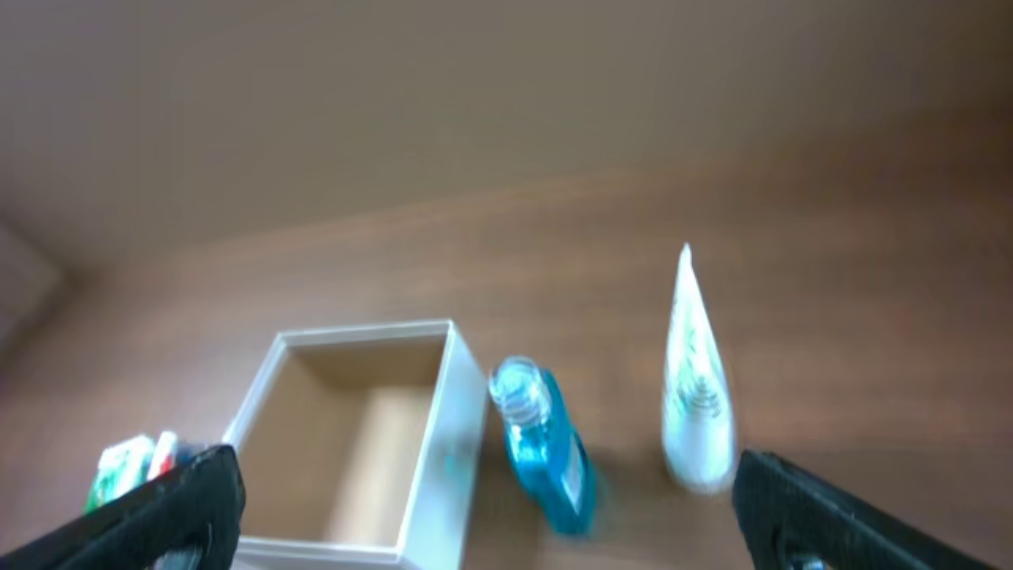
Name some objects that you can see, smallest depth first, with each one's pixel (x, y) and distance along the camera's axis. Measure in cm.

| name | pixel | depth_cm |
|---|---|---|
| white cone-shaped bottle | [698, 418] | 30.0 |
| blue plastic bottle | [548, 458] | 31.2 |
| white open box | [358, 447] | 50.3 |
| green and white package | [122, 467] | 53.6 |

